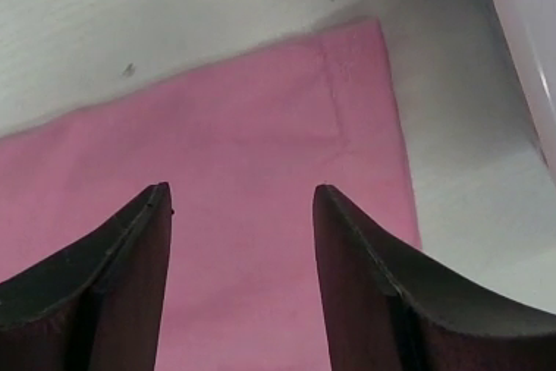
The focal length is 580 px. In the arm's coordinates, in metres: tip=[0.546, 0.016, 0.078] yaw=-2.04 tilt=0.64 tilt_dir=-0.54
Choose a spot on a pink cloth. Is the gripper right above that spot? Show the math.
Pink cloth: at (255, 128)
Going straight down, the gripper lands at: (232, 136)
Offset right in the image ≈ 0.008 m
Offset up in the image ≈ 0.003 m
Image right, in the arm's axes = (cos(yaw), sin(yaw)) = (cos(-2.04), sin(-2.04)) = (-0.452, -0.892)
Image up, in the arm's axes = (-sin(yaw), cos(yaw)) = (0.892, -0.452)
Move = offset right · image right + offset up · image up = 0.008 · (-0.452, -0.892) + 0.003 · (0.892, -0.452) = (-0.001, -0.008) m
Target = tip + move = (0.546, 0.016) + (-0.001, -0.008) = (0.545, 0.008) m
Length of the move = √((-0.001)² + (-0.008)²) = 0.008 m
Lined up (within 0.02 m)? 0.008 < 0.02, so yes
